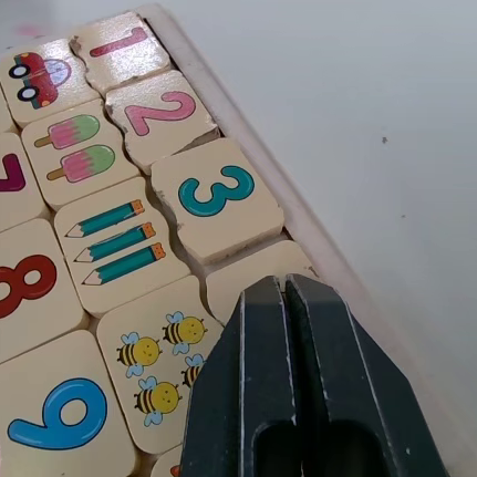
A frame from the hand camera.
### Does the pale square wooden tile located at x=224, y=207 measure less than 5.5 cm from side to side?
yes

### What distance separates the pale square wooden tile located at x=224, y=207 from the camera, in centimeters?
11.5 cm

